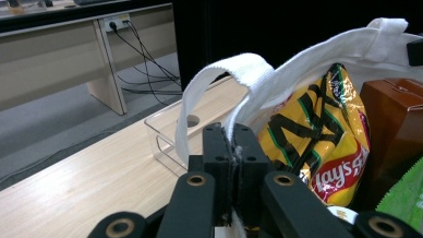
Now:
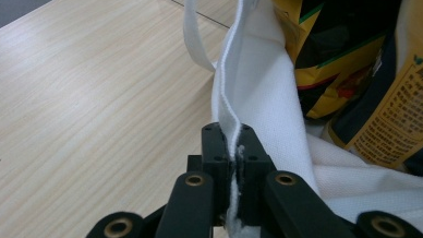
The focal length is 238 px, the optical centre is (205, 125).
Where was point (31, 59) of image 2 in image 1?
[50, 210]
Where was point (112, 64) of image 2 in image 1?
hidden
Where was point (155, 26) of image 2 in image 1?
[151, 188]
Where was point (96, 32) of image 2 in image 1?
[106, 188]
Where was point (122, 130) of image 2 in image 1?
out of view
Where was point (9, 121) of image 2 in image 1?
out of view
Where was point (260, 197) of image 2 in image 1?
on the gripper
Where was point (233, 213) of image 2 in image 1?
moved
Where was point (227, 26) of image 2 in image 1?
hidden
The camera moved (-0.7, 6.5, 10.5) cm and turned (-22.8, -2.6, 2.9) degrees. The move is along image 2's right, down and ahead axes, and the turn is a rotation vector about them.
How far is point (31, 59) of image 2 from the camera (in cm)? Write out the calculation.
Match in image 1: (50, 210)
Lens distortion: small
Corrected for the turn = (50, 210) rotated by (22.8, 2.6, -2.9) degrees = (76, 118)
Parallax in y = 118 - 59 = 59 px
Pixels from centre = 118 - 125 = -7 px
Depth = (focal length · move down - pixels from centre · move ahead) / parallax = (238 · 6.5 - (-7) · 10.5) / 59 = (1547 - (-73.5)) / 59 = 1620.5 / 59 = 27.5 cm
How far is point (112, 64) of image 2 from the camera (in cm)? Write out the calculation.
Match in image 1: hidden, so can't triangulate
Estimated depth ≈ 24.5 cm
